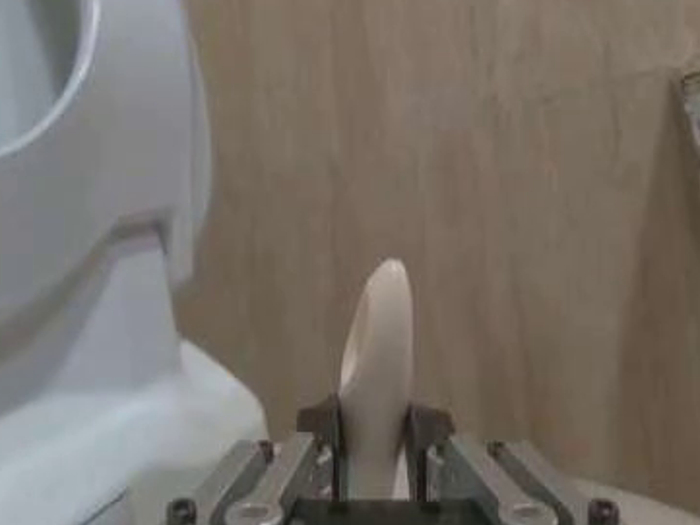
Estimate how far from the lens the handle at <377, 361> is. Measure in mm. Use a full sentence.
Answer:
The distance between the lens and the handle at <377, 361> is 189mm.
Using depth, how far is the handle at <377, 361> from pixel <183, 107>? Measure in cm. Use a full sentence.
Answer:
The segment joining the handle at <377, 361> and pixel <183, 107> has a length of 32.5cm.
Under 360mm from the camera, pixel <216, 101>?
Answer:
nope
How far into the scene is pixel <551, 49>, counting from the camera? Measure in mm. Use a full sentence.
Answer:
Measured from the camera, pixel <551, 49> is 653mm away.
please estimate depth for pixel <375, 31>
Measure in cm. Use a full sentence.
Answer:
The z-distance from the camera to pixel <375, 31> is 72.8cm.
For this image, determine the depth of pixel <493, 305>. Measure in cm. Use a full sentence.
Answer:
Seen from the camera, pixel <493, 305> lies at a depth of 69.4cm.
